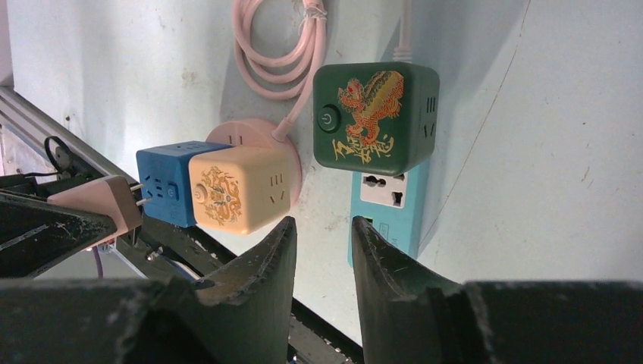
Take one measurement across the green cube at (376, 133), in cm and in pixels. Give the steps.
Actual size ~ 5.5 cm
Edges: (376, 63), (376, 174)
Size in pixels = 174 - 63 = 111 px
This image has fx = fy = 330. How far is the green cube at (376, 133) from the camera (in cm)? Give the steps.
Depth = focal length * actual size / size in pixels = 330 * 5.5 / 111 = 16.4 cm
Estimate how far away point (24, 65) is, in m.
0.505
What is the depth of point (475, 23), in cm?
20.9
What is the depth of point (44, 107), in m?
0.508
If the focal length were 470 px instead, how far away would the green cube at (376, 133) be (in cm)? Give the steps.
Depth = focal length * actual size / size in pixels = 470 * 5.5 / 111 = 23.3 cm
